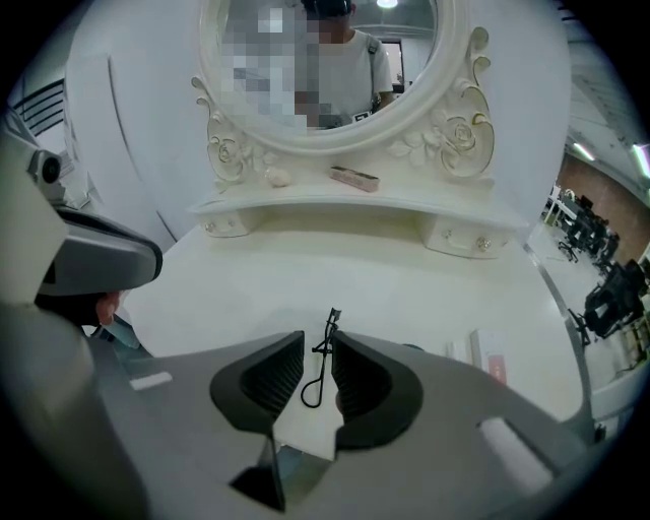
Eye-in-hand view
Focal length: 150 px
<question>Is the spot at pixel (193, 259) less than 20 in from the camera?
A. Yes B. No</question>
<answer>A. Yes</answer>
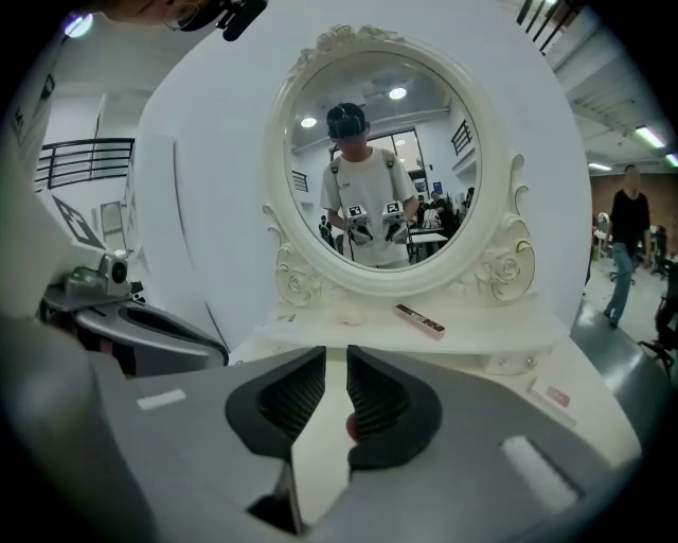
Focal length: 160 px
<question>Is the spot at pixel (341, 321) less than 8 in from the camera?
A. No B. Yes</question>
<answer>A. No</answer>
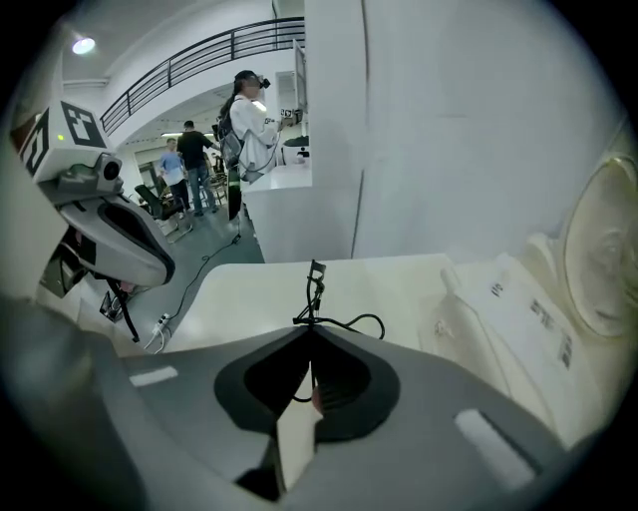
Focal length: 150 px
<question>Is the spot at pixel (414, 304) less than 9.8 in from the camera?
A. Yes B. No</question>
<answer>A. Yes</answer>
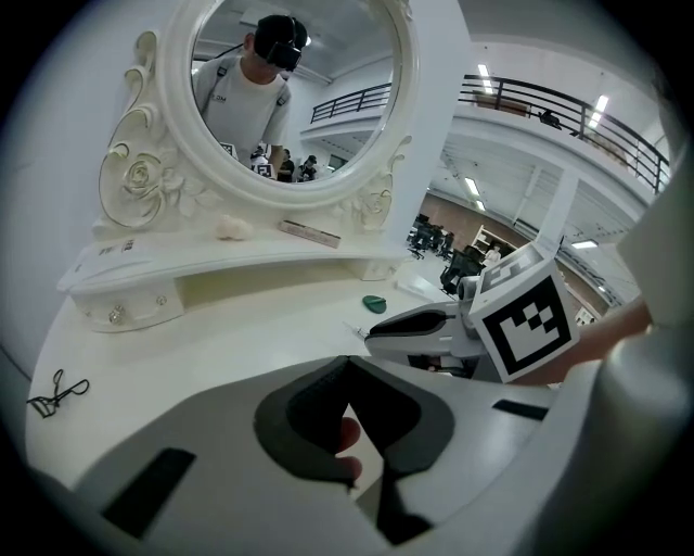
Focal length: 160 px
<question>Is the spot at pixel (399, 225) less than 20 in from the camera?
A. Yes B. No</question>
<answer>B. No</answer>
